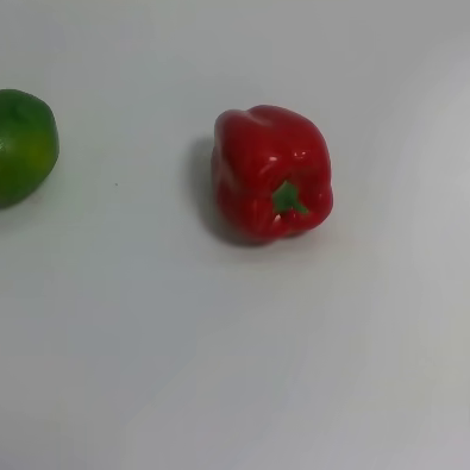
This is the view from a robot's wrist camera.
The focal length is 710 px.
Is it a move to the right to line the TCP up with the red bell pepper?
Yes
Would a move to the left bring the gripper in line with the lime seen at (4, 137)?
Yes
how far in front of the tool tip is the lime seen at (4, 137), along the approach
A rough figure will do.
0.32 metres
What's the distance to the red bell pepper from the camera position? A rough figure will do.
0.43 metres
